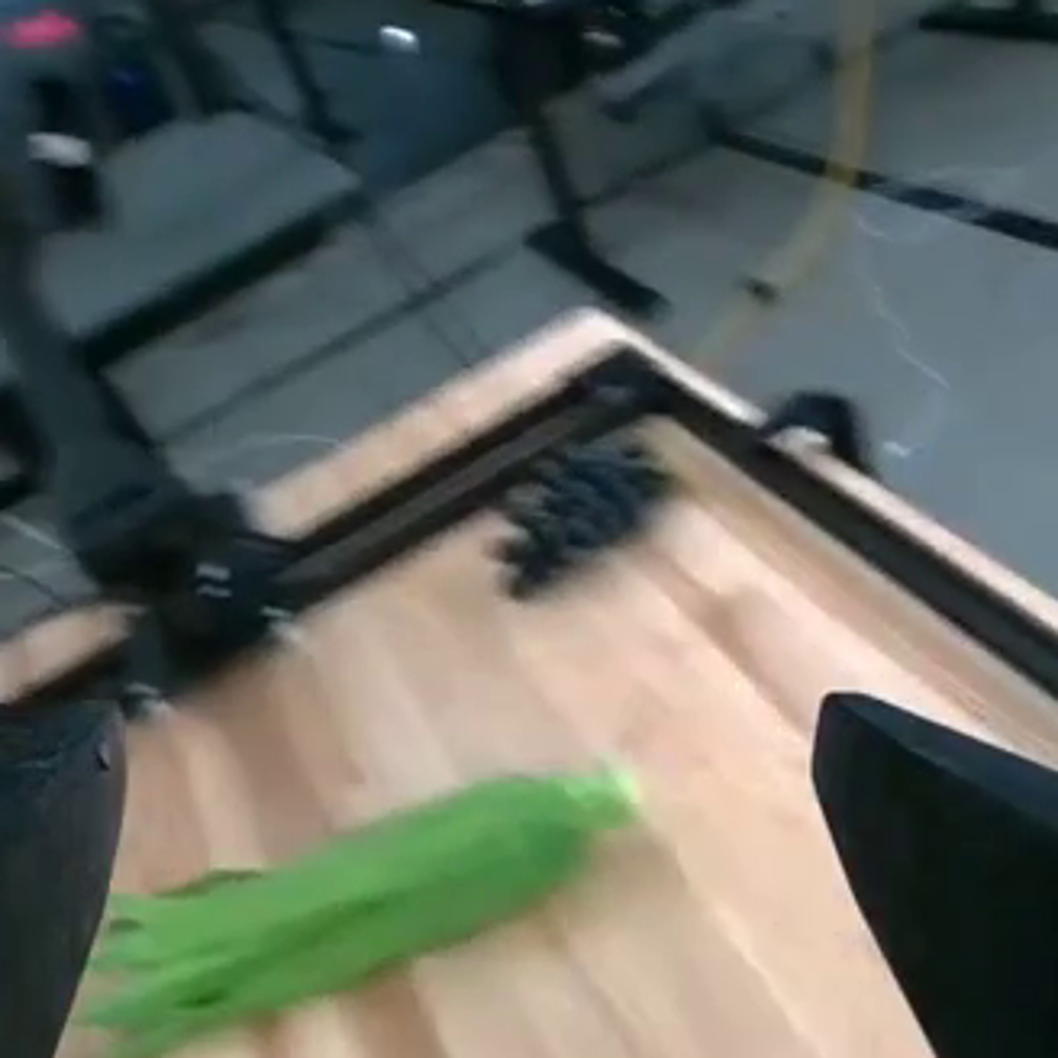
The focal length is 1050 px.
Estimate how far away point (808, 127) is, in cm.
311.7
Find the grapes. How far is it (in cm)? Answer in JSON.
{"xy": [578, 508], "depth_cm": 66.5}
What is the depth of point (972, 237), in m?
2.344
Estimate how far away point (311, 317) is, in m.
3.445
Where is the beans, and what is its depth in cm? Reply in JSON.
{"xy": [340, 898], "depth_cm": 51.1}
